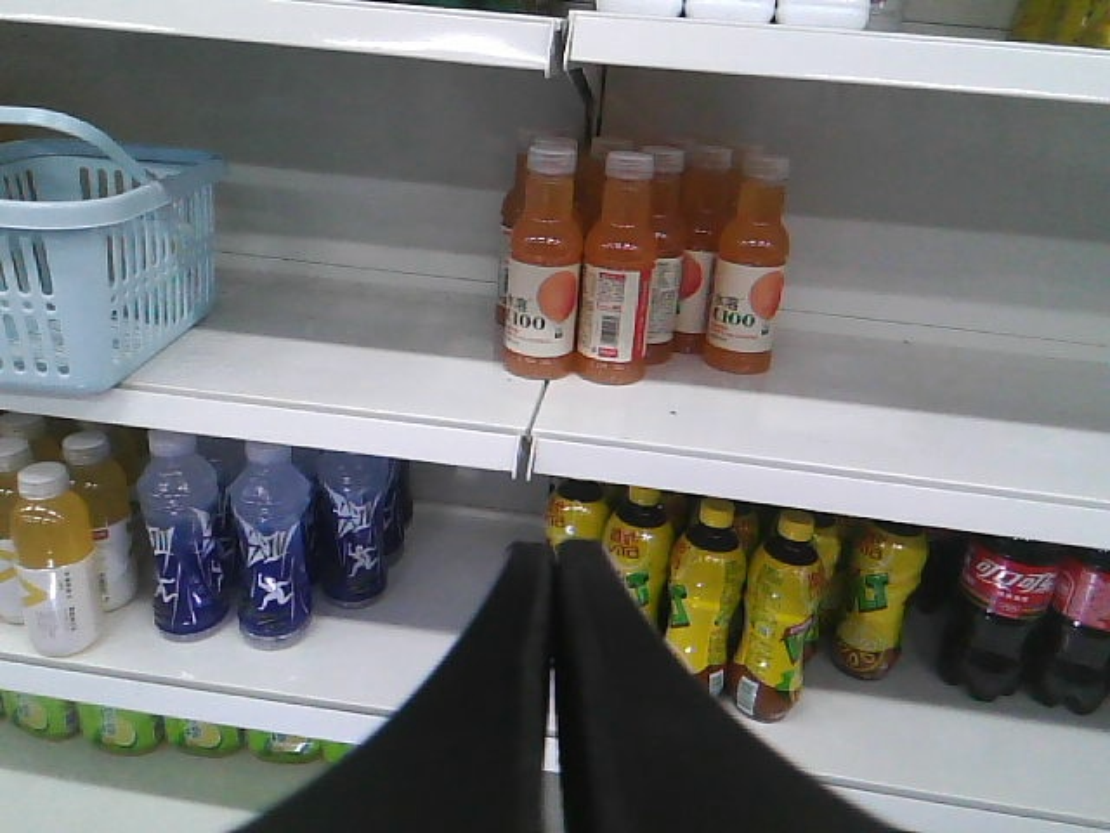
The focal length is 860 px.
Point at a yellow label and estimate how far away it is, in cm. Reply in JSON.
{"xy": [706, 580], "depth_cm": 76.7}
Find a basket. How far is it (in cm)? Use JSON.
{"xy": [106, 224], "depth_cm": 61.0}
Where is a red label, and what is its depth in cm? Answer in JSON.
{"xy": [1008, 589], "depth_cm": 80.3}
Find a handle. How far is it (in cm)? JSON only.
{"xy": [32, 117], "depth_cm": 58.0}
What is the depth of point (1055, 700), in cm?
84.3
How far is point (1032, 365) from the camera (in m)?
0.890
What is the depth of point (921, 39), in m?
0.518
